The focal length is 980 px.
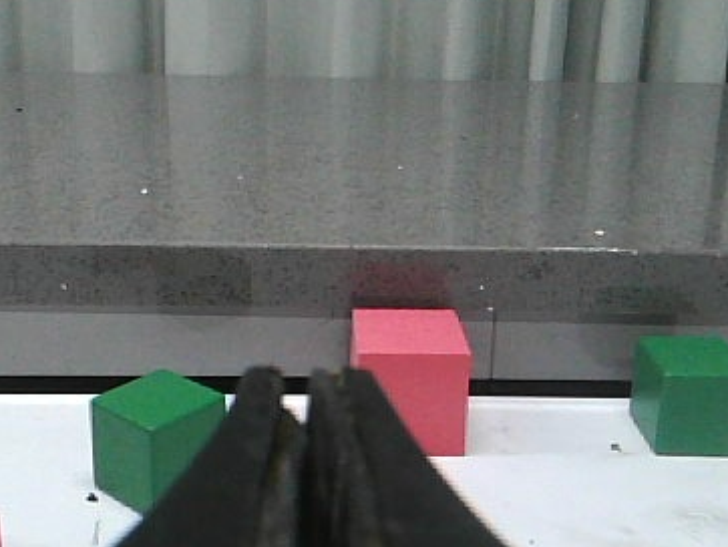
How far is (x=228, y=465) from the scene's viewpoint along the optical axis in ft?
0.311

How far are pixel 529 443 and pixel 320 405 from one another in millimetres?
453

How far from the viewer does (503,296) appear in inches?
22.89

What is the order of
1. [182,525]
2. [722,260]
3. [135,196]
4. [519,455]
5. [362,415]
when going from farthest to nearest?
[135,196] > [722,260] > [519,455] > [362,415] > [182,525]

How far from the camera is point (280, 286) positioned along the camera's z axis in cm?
57.3

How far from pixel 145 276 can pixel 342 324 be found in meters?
0.119

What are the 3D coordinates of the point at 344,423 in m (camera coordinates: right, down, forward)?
(-0.002, 0.016, 0.106)

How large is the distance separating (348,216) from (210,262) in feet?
0.336

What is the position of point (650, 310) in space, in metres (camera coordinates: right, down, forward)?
(0.167, 0.021, 0.589)

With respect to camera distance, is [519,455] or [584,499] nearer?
[584,499]

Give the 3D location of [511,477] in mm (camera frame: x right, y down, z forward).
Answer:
(76, 105, 521)

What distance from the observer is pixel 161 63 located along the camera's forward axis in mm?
1193

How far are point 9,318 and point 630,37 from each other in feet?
2.797

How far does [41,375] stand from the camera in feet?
1.945

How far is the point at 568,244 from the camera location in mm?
580

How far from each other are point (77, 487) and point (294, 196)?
0.252 metres

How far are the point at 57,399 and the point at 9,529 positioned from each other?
130 mm

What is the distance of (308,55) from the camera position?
46.25 inches

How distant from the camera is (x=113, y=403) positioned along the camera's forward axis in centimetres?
47.6

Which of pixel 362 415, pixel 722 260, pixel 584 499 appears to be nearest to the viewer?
pixel 362 415

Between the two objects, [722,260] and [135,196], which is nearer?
[722,260]

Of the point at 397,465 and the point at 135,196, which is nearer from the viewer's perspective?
the point at 397,465

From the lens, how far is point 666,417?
539 mm
